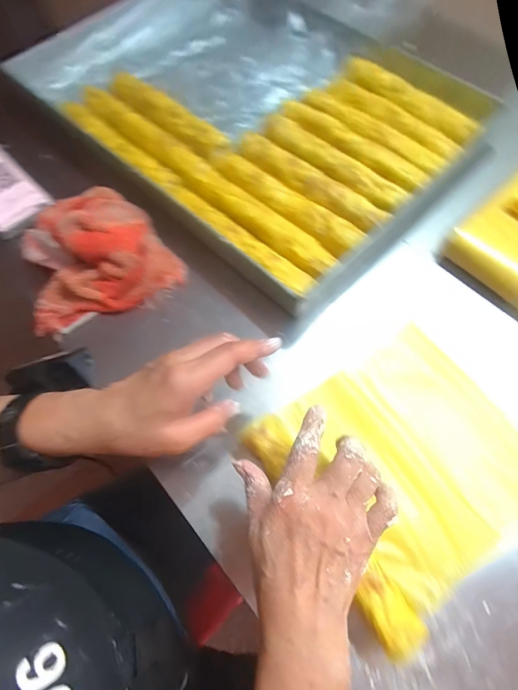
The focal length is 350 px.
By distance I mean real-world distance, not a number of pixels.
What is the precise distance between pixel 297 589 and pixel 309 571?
0.043 ft

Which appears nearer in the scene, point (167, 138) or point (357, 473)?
point (357, 473)

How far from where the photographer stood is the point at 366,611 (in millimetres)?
238

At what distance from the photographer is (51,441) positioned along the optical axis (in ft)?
0.807

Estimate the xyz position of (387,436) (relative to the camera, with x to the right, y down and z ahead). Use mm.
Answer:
(129, 94, 333)

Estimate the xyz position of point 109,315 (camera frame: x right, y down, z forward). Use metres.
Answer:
(-0.167, -0.028, 0.400)

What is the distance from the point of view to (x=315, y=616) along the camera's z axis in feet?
0.650

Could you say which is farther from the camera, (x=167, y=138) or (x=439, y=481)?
(x=167, y=138)

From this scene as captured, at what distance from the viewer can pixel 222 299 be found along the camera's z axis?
0.403 metres

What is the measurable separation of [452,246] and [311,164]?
0.198 metres

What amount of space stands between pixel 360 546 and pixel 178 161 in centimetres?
46.5

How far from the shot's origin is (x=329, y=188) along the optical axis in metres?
0.430

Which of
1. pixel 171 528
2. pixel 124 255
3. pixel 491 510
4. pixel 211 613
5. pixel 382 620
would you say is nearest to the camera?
pixel 382 620

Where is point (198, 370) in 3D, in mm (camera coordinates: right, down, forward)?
(-43, 21, 246)

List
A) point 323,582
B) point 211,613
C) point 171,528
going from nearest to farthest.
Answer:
1. point 323,582
2. point 171,528
3. point 211,613

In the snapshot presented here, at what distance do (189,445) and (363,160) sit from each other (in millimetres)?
404

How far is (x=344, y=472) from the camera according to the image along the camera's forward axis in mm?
240

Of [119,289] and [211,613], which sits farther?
[211,613]

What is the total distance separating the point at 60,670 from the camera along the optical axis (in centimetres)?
15.9

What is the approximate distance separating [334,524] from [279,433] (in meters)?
0.100

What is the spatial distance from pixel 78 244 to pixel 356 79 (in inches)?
16.74

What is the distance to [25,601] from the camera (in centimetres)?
17.0

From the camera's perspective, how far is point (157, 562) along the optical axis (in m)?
0.431
